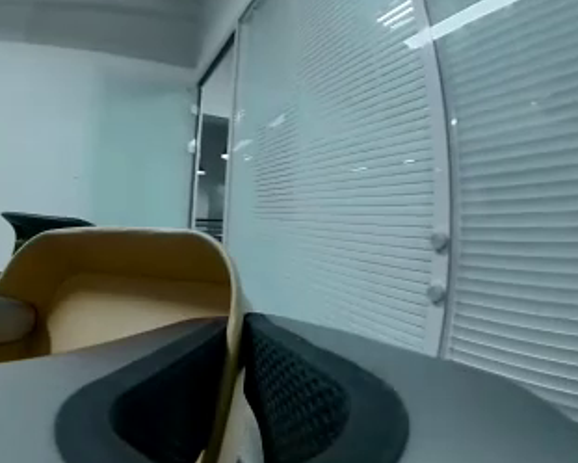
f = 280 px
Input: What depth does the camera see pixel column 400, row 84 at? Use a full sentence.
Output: The z-distance from the camera to pixel column 400, row 84 is 0.56 m.
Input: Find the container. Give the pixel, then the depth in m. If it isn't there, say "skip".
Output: column 114, row 294, 0.15 m
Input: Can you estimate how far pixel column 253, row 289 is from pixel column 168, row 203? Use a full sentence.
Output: The estimated distance from pixel column 253, row 289 to pixel column 168, row 203 is 1.31 m.
